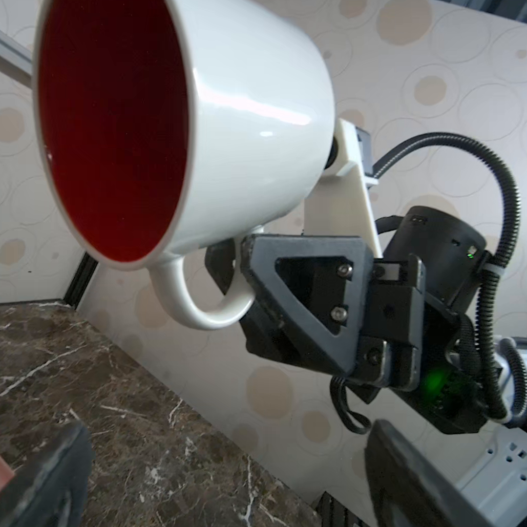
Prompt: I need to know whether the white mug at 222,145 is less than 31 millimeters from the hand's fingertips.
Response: no

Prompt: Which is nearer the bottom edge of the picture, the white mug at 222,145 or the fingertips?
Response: the fingertips

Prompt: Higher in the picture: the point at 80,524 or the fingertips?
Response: the fingertips

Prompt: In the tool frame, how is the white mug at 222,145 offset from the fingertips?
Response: left 1 millimeter, then up 68 millimeters, then forward 29 millimeters

